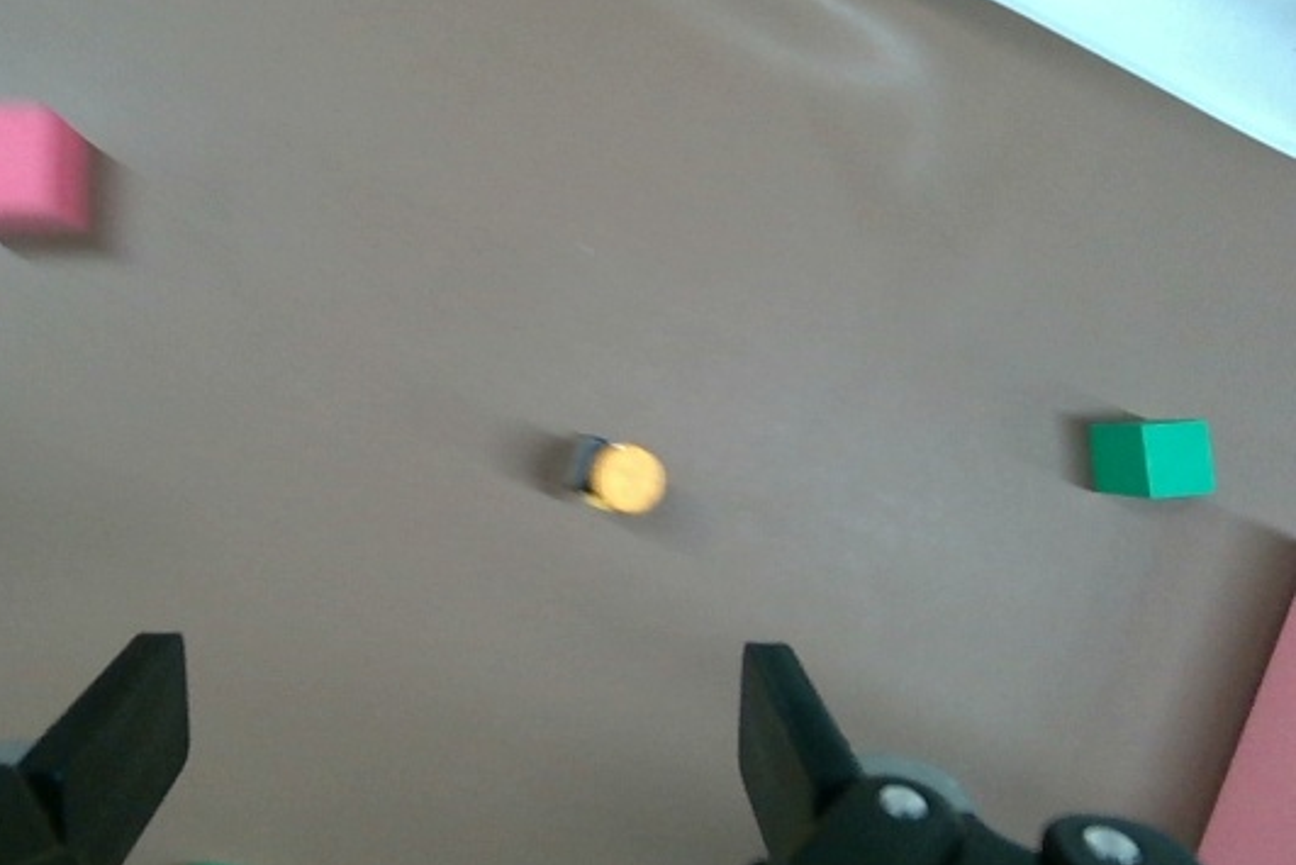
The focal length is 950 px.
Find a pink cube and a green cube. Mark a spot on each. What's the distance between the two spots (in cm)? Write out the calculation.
Pink cube: pixel (10, 166), depth ≈ 52.2 cm
Green cube: pixel (1141, 459), depth ≈ 62.6 cm
Offset across the image ≈ 72.0 cm
Depth offset = 62.6 − 52.2 = 10.4 cm
Total distance = √(offset across the image² + depth offset²) = √(72.0² + 10.4²) = 72.7 cm
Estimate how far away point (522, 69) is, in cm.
62.4
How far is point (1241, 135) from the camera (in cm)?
69.6
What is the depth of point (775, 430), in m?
0.630
